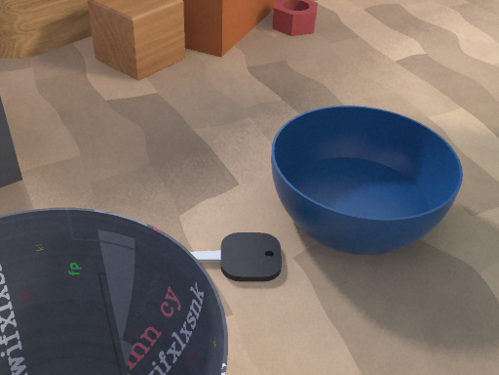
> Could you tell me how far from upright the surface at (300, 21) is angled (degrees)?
0
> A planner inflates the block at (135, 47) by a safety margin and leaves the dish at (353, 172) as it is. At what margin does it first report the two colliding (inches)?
5.0
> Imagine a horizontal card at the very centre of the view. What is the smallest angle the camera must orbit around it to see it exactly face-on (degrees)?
50
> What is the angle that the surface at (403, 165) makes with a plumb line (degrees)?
29
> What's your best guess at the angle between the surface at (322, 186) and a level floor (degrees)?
0
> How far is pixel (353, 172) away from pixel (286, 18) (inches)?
7.0
